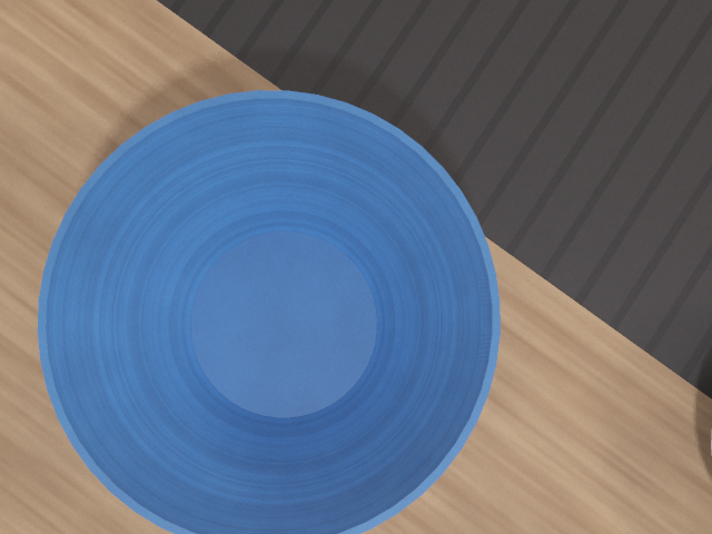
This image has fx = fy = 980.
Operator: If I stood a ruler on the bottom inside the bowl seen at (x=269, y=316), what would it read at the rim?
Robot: approximately 6.5 centimeters
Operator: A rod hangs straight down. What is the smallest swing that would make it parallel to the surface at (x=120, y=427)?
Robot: approximately 27 deg
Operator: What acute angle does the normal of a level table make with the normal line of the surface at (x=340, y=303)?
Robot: approximately 0 deg
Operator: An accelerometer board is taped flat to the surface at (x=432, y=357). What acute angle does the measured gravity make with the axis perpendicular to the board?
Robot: approximately 59 deg
